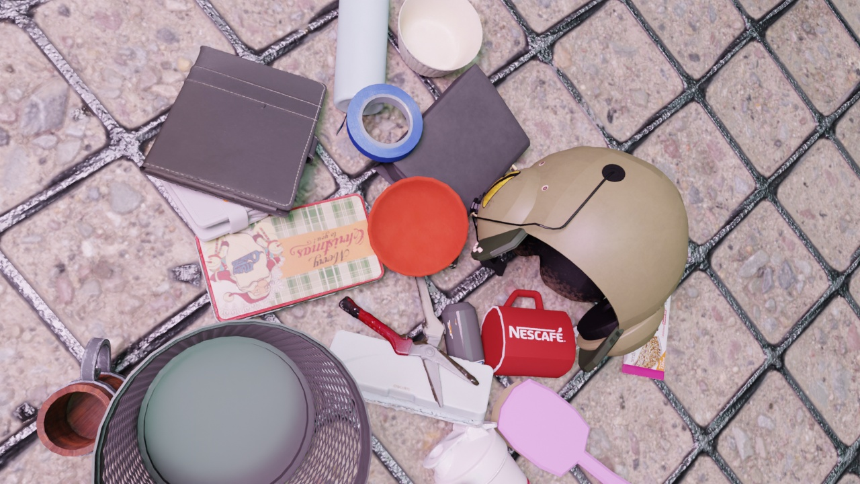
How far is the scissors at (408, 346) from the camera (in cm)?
74.7
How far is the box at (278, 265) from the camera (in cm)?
74.1
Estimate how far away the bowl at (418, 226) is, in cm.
75.2
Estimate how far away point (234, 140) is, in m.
0.706
